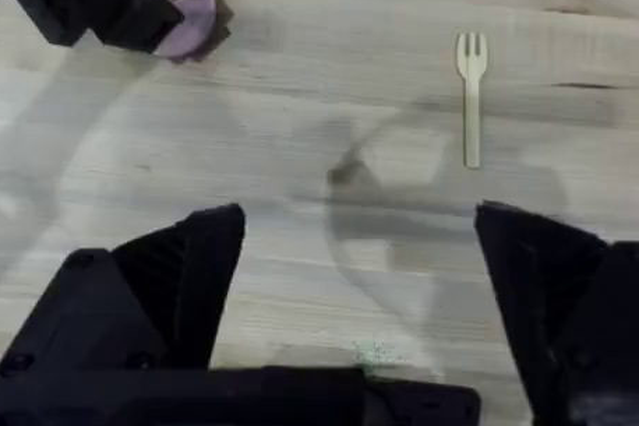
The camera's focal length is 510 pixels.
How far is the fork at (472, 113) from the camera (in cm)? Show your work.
Physical size: about 11.4 cm
Edge pixels: (472, 32), (472, 168)
Size in pixels = 168 - 32 = 136 px
Distance = focal length * physical size / size in pixels = 510 * 11.4 / 136 = 42.8 cm
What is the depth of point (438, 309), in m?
0.46
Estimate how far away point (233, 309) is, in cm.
46.2
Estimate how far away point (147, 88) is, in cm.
44.5
